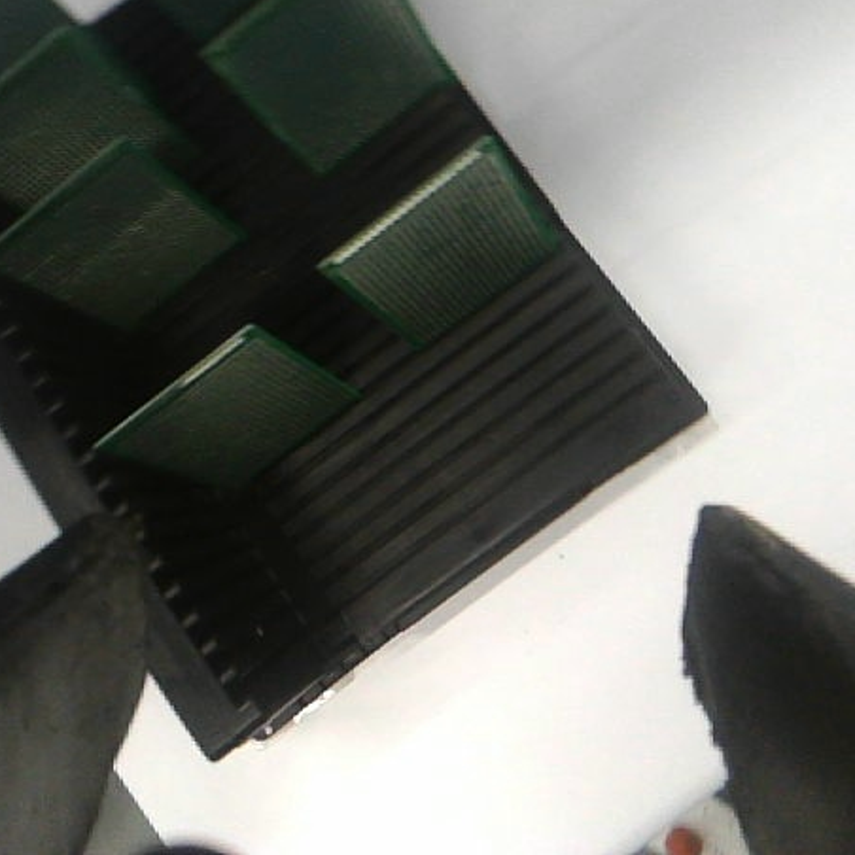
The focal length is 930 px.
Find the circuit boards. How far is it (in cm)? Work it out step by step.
Position in the image: (439, 239)
Opposite edges: (371, 310), (524, 192)
Size in pixels = √((524 - 371)² + (310 - 192)²) = 193 px
True size ≈ 6.0 cm
Depth = focal length · true size / size in pixels = 930 · 6.0 / 193 = 28.9 cm
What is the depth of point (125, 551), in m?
0.106
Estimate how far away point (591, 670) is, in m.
0.337
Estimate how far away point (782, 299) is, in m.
0.341
